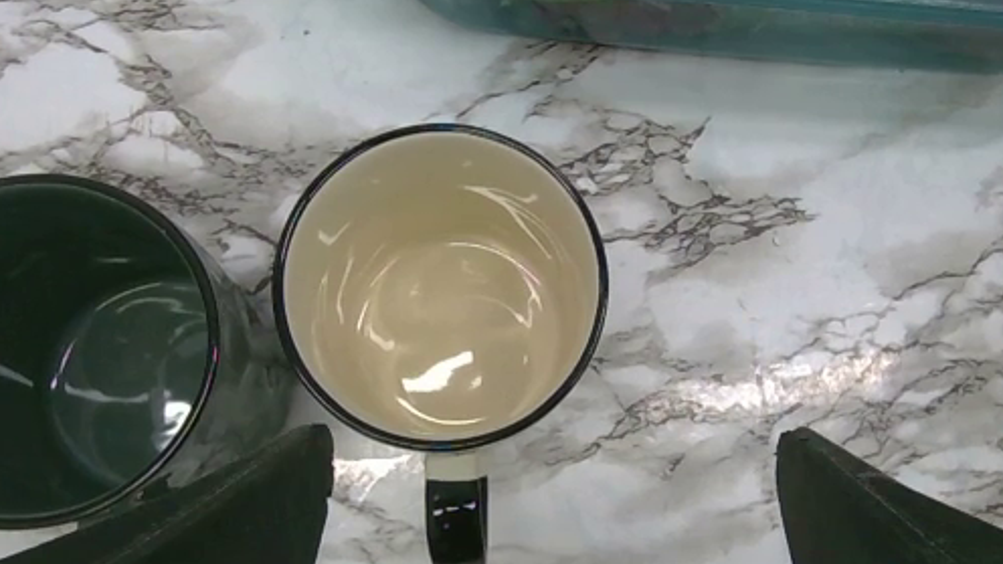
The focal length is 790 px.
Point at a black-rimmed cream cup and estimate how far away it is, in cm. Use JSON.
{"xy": [443, 267], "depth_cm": 29.0}
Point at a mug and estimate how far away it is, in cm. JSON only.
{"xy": [106, 368], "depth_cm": 27.2}
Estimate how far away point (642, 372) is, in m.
0.300
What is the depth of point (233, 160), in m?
0.297
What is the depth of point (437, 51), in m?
0.313
